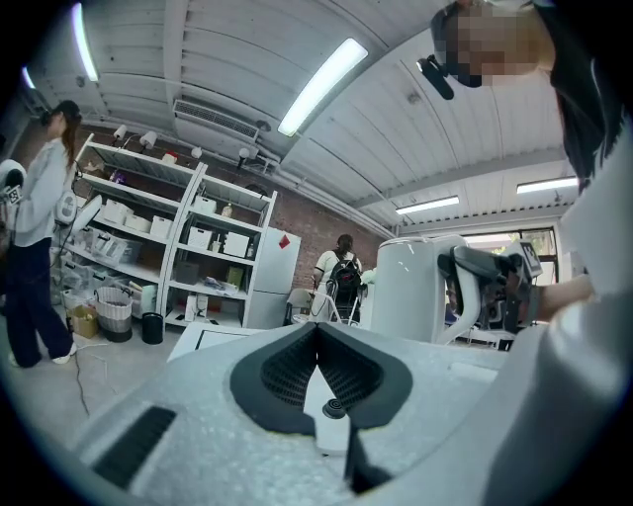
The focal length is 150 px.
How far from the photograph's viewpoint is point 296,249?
6.959ft

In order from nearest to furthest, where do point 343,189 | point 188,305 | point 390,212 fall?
point 188,305 → point 343,189 → point 390,212

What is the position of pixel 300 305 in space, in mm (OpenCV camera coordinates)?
(-240, 765, 1955)

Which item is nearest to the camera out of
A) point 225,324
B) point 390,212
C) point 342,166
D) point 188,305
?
point 188,305

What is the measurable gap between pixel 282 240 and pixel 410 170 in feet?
7.888

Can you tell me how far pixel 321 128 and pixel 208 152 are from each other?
1834mm

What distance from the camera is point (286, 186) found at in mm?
2693

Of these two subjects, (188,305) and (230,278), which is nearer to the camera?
(188,305)

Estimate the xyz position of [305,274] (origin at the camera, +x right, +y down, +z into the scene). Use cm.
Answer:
(-25.2, 48.6, 294.1)

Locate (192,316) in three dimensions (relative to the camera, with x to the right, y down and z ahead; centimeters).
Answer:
(-144.3, 77.2, 133.6)

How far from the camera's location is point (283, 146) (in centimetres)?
218.0

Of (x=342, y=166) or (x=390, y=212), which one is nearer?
(x=342, y=166)

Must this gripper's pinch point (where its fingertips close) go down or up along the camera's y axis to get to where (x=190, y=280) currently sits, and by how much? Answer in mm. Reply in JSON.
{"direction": "down", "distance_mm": 289}

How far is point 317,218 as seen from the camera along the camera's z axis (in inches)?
125.26

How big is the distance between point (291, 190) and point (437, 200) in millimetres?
2851

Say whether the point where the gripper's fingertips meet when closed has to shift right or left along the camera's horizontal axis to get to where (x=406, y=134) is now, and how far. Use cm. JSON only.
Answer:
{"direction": "right", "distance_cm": 116.2}

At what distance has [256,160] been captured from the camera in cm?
226.0

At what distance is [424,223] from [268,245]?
431.9 centimetres

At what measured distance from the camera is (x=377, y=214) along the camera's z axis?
4058mm

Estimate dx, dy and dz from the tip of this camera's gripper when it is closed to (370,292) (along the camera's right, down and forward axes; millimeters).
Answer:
(207, 119, 469)

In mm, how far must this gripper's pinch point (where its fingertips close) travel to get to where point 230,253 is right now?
1834

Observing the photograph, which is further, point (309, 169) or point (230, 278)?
point (309, 169)

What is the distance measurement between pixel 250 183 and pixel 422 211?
4010 mm

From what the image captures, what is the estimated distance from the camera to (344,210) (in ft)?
10.899

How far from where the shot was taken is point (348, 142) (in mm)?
1917

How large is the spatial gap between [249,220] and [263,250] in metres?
0.815

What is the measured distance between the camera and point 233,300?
2.055m
